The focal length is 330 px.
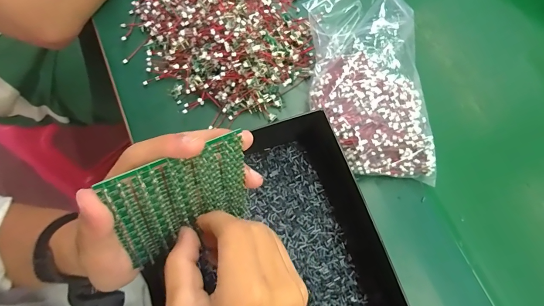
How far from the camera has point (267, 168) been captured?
1.141 feet

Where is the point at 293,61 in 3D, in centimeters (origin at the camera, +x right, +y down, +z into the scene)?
(2.8, -11.8, 42.8)

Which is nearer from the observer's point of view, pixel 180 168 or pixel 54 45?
pixel 180 168

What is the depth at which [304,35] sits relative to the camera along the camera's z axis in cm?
44.3

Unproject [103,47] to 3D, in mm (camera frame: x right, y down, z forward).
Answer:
(-226, -141, 444)

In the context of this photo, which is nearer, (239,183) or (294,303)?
(294,303)

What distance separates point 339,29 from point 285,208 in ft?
0.73

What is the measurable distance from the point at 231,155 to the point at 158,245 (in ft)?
0.26

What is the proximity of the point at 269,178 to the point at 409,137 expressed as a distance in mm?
160

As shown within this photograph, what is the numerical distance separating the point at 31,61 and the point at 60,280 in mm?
442

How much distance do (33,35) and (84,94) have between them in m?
0.16

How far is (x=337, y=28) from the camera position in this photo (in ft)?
1.29

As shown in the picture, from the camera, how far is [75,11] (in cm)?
43.2

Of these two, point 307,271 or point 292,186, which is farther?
point 292,186

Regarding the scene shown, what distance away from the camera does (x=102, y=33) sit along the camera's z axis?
449mm

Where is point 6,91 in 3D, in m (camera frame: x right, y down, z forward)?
(-0.451, -0.104, 0.564)

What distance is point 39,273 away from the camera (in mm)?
279

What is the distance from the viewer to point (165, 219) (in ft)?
0.70

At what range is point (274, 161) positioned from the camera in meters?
0.35

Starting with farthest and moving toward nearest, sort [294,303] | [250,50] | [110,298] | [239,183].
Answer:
[250,50] → [110,298] → [239,183] → [294,303]

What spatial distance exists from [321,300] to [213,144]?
19.0 cm

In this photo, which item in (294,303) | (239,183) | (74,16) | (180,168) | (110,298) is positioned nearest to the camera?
(294,303)

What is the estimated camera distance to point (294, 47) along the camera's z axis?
1.393 ft
